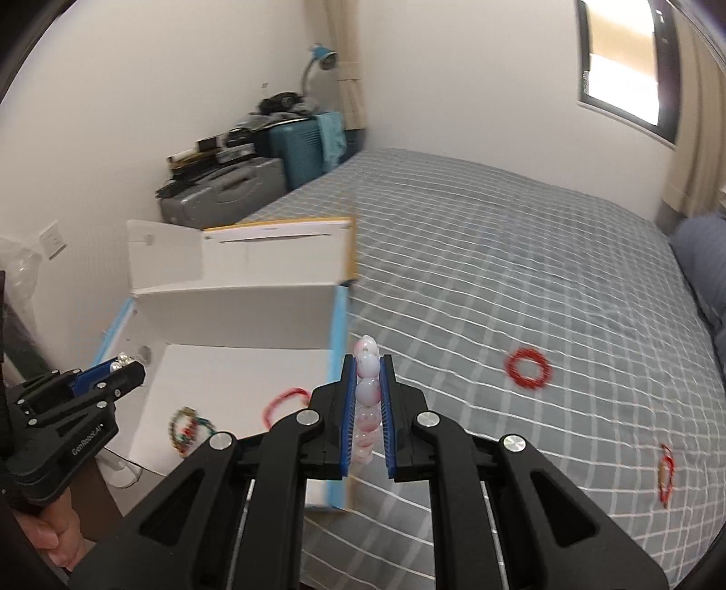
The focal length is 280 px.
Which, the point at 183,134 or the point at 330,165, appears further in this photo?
the point at 330,165

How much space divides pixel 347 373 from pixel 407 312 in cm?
35.3

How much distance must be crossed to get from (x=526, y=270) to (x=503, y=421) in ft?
1.284

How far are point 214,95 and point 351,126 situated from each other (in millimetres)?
621

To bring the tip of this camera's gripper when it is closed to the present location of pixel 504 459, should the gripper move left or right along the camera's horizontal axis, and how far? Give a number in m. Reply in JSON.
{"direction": "right", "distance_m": 0.032}

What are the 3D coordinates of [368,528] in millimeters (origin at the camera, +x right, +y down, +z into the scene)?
(-2, 234, 209)

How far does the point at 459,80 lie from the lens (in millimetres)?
859

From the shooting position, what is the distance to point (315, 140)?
988 millimetres

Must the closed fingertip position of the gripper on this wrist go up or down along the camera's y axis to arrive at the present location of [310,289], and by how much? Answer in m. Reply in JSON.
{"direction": "up", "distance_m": 0.043}

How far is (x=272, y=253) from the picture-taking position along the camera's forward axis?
530 mm

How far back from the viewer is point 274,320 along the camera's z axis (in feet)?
1.143

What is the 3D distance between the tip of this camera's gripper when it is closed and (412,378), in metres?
0.242

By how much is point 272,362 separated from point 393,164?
3.199 ft

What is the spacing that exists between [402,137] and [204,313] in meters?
1.175

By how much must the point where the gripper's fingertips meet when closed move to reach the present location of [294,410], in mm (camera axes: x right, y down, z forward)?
(-95, 105, 188)

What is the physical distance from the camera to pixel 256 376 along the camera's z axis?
0.354 meters

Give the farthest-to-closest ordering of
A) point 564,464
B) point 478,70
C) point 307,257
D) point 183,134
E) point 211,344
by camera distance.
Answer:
point 478,70 > point 183,134 > point 307,257 > point 211,344 > point 564,464

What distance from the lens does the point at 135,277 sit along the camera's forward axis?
320mm

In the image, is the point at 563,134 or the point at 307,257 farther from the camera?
the point at 563,134

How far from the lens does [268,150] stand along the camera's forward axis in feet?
3.072

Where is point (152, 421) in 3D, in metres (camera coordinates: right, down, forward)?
(-0.318, 0.184, 0.285)

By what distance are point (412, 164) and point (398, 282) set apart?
2.467 feet

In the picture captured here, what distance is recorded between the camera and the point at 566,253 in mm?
616

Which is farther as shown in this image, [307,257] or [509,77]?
[509,77]

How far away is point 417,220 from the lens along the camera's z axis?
2.453 ft

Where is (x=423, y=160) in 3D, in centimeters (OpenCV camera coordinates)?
(22.5, -56.7, 106.7)

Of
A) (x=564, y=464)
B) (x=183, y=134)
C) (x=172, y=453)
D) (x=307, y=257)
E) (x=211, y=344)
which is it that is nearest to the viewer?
(x=564, y=464)
